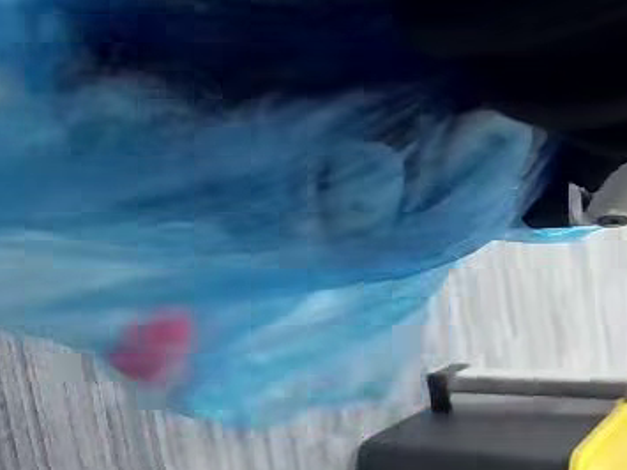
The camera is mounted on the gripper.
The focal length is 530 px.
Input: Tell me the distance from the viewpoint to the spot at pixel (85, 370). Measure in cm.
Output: About 63 cm
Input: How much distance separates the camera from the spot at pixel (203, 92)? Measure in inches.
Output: About 3 in
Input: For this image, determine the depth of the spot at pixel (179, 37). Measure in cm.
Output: About 8 cm
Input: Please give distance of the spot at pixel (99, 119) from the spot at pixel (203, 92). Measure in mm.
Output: About 14 mm
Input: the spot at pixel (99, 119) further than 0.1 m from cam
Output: No
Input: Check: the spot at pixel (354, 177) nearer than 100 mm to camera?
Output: Yes
